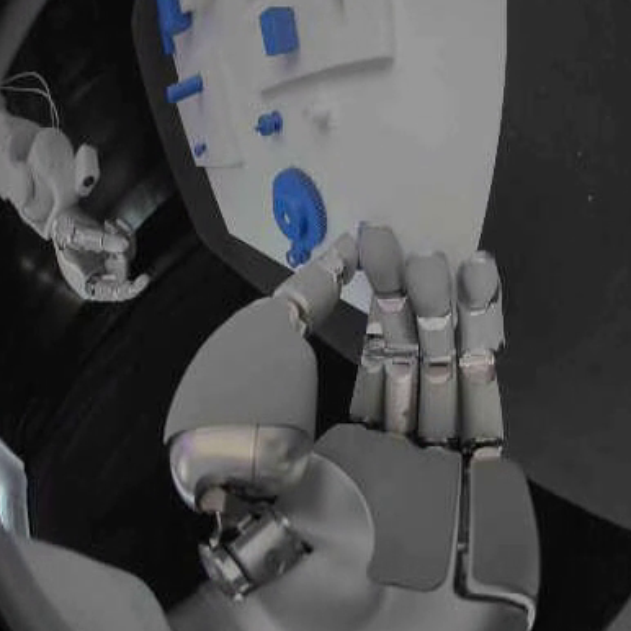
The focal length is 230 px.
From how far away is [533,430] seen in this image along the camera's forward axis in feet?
0.437

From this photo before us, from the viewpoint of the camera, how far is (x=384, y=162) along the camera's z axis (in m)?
0.115

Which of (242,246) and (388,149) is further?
(242,246)

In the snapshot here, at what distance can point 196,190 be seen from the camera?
1.492ft

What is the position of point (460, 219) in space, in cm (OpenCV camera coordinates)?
(7.9, -4.2, 10.2)

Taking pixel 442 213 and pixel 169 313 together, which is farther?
pixel 169 313

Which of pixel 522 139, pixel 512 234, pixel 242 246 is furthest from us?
pixel 242 246

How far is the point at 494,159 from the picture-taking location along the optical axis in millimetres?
72

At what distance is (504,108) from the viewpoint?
0.058 metres

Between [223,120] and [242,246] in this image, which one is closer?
[223,120]

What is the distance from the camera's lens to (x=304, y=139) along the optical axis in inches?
5.77

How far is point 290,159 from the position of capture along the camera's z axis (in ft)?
0.557

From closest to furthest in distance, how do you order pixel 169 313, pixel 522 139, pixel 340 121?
1. pixel 522 139
2. pixel 340 121
3. pixel 169 313

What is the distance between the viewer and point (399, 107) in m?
0.089

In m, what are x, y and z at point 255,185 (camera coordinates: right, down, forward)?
(-0.070, -0.116, 0.234)

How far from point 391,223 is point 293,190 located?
0.081 metres

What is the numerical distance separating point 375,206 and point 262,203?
157 mm

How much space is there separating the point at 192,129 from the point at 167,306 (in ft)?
2.898

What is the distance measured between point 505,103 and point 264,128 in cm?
15.7

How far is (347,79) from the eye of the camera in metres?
0.097

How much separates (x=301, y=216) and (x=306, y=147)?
4.4cm

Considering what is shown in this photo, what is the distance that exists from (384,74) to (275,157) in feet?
0.403

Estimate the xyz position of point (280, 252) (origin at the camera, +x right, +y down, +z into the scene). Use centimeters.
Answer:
(-4.6, -6.5, 28.7)
